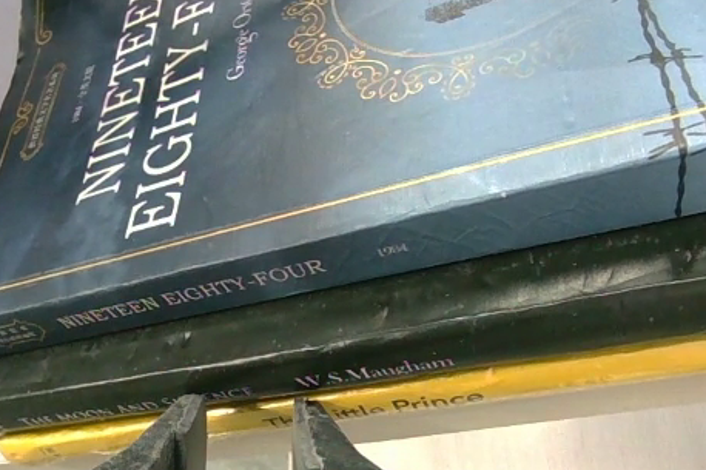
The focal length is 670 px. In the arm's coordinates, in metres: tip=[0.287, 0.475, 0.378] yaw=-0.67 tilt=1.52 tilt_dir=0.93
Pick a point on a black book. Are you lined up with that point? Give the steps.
Black book: pixel (470, 313)
Spot straight below the gripper: (248, 416)
Error right in the image: about 0.053 m
Error up in the image: about 0.001 m
Image right, in the arm's axes = (cos(yaw), sin(yaw)) = (cos(-0.67), sin(-0.67)) = (0.784, -0.621)
Image up, in the arm's axes = (-sin(yaw), cos(yaw)) = (0.621, 0.784)
Move = error right * image right + error up * image up = 0.053 * (0.784, -0.621) + 0.001 * (0.621, 0.784) = (0.042, -0.032) m
Target = tip + move = (0.287, 0.475) + (0.042, -0.032) = (0.329, 0.443) m
Distance to move = sqrt(0.042^2 + (-0.032)^2) = 0.053 m
Lined up (within 0.02 m)? 0.053 >= 0.02, so no
